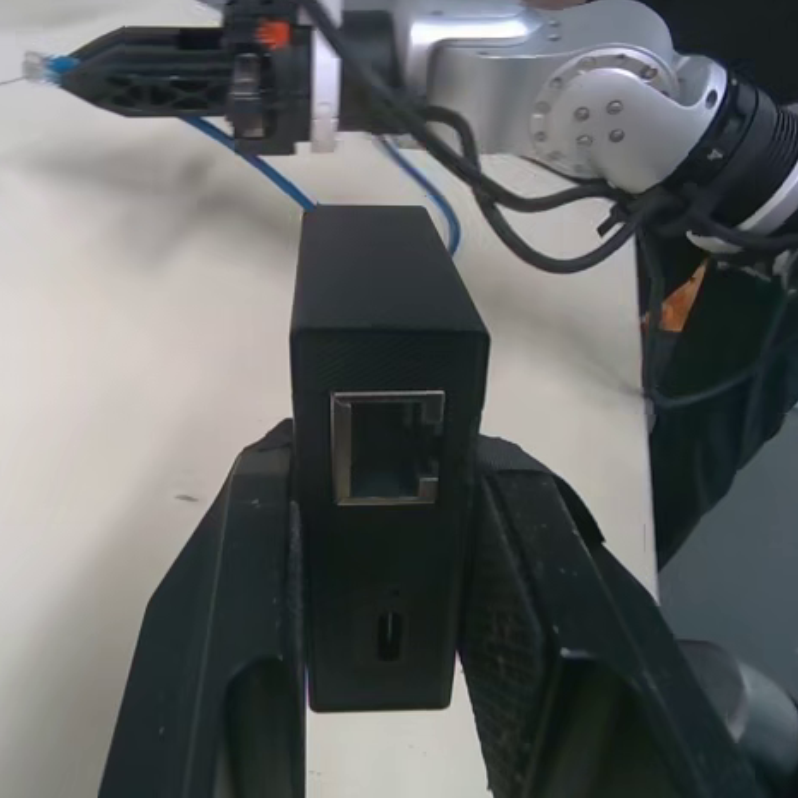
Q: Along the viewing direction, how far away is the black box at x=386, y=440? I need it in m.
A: 0.072
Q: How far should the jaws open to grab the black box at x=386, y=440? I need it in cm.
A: 1.9
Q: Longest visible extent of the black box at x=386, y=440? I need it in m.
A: 0.071
